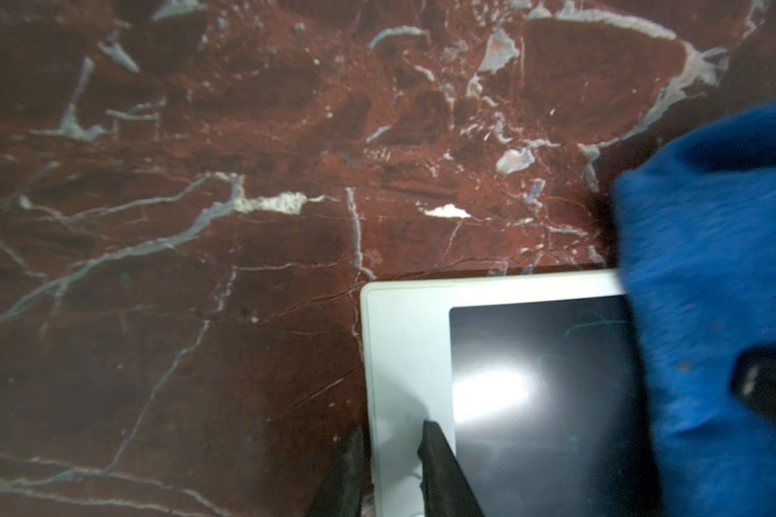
(1) Determine the left-right offset of the white-framed tablet near <425, 319> from the fingertips.
Solution: Around 1 cm to the right.
(2) Which way should the end effector shift to line up with the blue cloth near <717, 210>, left or right?
Solution: Right, I think.
(3) If I'm looking through this camera, how far away is the white-framed tablet near <425, 319>?
Solution: Somewhere near 9 cm.
(4) Looking through the wrist camera, do I go up or down to face the white-framed tablet near <425, 319> head-on?
Solution: Up in the wrist-cam view.
(5) Estimate the distance from the camera to the blue cloth near <717, 210>.
Solution: 8 cm from the camera.
